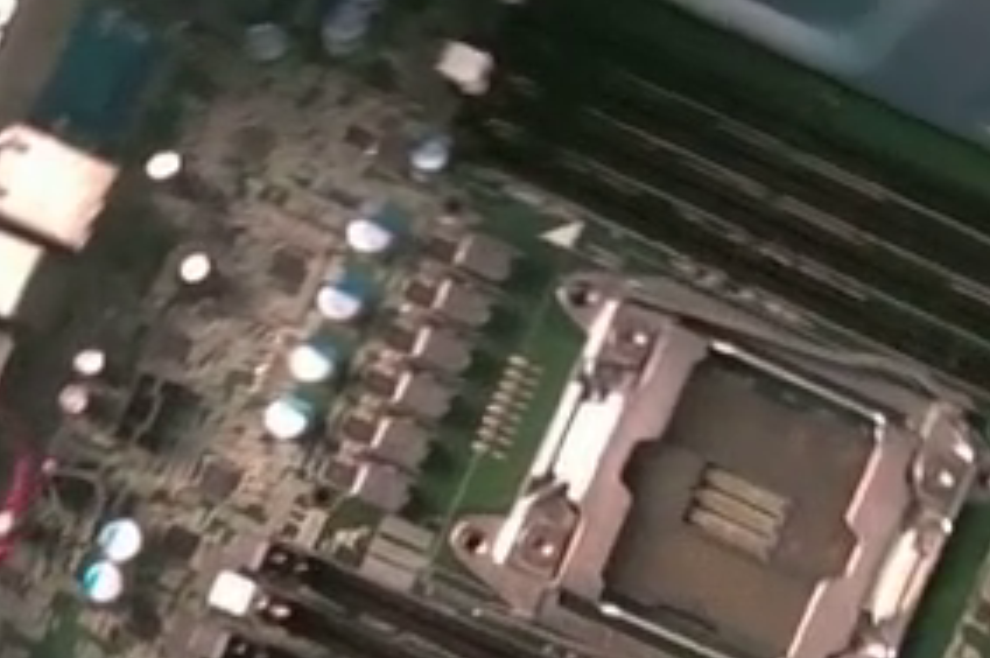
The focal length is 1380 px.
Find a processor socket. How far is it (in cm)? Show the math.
Pixel: (739, 512)
Edges: (547, 440), (930, 575)
Span in pixels = √((930 − 547)² + (575 − 440)²) = 406 px
True span ≈ 8.4 cm
Distance = focal length × true span / span in pixels = 1380 × 8.4 / 406 = 28.6 cm
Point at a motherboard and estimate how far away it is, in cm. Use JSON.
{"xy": [655, 516], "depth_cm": 28.7}
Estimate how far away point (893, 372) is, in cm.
28.5
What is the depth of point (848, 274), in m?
0.290
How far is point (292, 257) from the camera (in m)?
0.288
